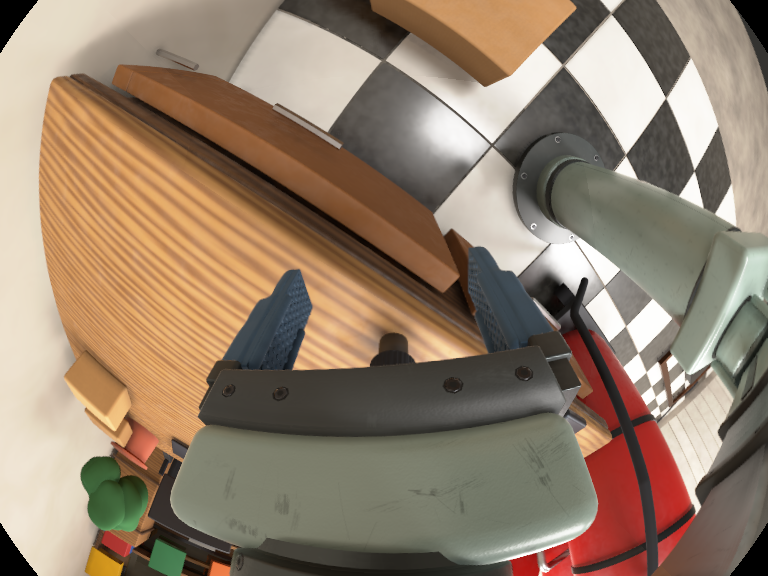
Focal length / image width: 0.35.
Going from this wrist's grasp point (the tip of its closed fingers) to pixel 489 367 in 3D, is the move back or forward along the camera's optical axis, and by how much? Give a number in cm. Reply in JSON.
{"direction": "back", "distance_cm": 9.3}

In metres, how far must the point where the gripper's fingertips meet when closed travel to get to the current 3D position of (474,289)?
0.050

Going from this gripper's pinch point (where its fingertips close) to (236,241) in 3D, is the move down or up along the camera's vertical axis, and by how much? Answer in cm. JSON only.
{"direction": "up", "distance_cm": 4.6}

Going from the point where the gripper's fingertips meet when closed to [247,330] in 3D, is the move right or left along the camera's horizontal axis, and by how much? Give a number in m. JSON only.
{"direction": "left", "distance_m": 0.059}

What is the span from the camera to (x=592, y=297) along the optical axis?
3.859 ft

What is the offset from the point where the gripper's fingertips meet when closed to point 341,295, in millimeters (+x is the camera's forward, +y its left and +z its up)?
(144, 48, -13)

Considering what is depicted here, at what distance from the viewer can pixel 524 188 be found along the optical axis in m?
0.893

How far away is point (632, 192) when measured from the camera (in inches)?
17.67

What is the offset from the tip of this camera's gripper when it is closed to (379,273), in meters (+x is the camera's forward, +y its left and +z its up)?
(0.184, 0.006, 0.013)

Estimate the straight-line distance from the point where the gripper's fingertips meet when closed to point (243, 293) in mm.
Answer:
228

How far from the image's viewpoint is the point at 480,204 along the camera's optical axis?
38.51 inches

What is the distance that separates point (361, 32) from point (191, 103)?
708 millimetres

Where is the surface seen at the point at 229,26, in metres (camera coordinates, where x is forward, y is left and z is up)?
(0.477, 0.502, 0.849)

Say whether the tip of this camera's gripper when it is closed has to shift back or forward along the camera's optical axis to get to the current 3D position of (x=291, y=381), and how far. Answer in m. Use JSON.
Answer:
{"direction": "back", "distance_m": 0.087}

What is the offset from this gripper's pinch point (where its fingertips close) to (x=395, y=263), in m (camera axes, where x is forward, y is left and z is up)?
(0.367, -0.021, 0.042)

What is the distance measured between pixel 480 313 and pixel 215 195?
27.6 centimetres

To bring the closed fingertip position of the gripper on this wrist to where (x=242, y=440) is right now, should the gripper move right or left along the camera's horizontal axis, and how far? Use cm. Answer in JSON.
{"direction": "left", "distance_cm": 3.4}

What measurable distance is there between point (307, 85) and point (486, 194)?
2.591 ft

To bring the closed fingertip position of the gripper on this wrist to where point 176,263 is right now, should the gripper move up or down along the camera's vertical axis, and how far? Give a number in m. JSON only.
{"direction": "up", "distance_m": 0.027}

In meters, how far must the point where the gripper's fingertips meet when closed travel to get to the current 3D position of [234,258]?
0.213
